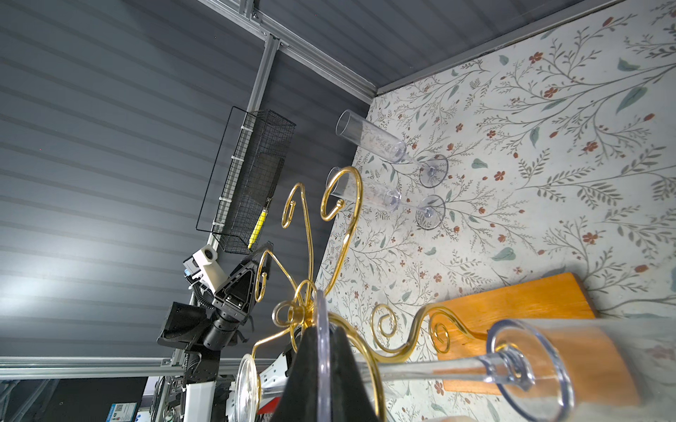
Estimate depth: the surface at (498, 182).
About 40.0 centimetres
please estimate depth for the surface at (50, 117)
About 56.6 centimetres
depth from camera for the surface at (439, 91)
About 56.9 centimetres
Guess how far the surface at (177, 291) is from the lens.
About 74.2 centimetres
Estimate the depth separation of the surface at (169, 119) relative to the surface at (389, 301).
About 11.8 centimetres
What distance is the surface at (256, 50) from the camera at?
About 71.9 centimetres
